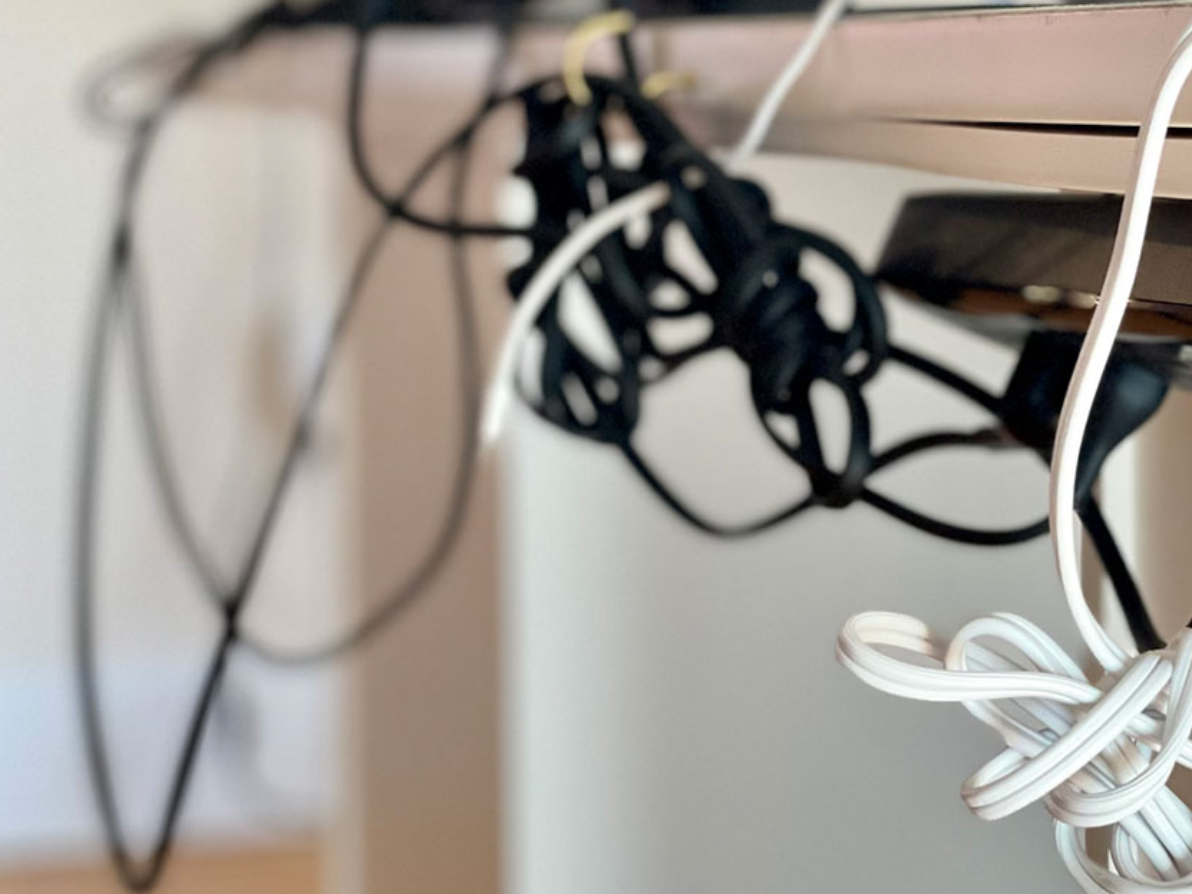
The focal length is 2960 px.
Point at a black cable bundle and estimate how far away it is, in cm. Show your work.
Pixel: (736, 317)
Edges: (519, 161), (1143, 620)
Span in the image = √((1143 - 519)² + (620 - 161)²) = 775 px
True span ≈ 19.2 cm
Depth = focal length · true span / span in the image = 2960 · 19.2 / 775 = 73.3 cm
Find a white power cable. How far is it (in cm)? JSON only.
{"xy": [1176, 692], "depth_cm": 59.9}
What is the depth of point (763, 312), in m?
0.698
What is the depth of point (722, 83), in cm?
82.1
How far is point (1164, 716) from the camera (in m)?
0.605
